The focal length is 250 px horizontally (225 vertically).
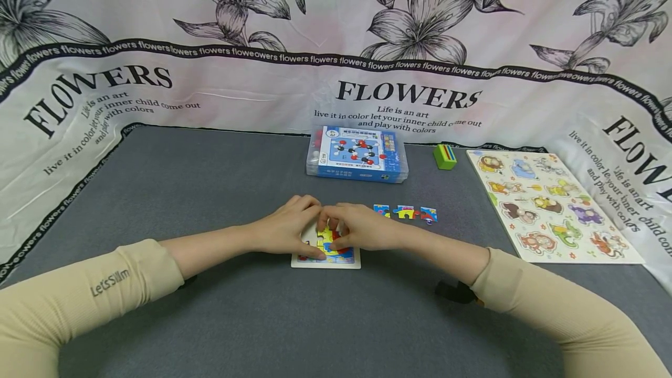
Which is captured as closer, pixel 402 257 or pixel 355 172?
pixel 402 257

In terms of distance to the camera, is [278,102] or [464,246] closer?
[464,246]

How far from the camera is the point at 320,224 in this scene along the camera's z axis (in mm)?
420

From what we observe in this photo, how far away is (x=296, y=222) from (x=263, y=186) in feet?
0.491

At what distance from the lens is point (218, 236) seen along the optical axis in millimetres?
327

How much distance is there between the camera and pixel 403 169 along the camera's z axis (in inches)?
19.63

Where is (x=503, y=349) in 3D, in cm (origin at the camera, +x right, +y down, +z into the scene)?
(23.4, 24.0, 34.5)

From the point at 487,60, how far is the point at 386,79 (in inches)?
7.24

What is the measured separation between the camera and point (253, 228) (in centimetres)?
35.3

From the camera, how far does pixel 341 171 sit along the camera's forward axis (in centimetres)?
50.2

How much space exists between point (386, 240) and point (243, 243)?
7.53 inches

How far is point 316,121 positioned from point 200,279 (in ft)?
1.328

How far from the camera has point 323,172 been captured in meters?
0.506

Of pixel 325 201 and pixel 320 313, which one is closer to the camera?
pixel 320 313

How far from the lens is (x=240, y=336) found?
33.5cm

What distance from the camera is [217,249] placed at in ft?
1.034

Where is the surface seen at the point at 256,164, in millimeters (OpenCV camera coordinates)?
(-156, -58, 530)

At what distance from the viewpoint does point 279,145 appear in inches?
22.71

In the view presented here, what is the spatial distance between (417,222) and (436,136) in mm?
267

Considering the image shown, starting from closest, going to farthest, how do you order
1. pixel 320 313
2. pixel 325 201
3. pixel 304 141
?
pixel 320 313 → pixel 325 201 → pixel 304 141

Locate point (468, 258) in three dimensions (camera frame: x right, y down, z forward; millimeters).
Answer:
(163, 91, 303)

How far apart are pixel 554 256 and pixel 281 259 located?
465 mm

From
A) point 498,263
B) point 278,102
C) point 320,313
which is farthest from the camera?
point 278,102
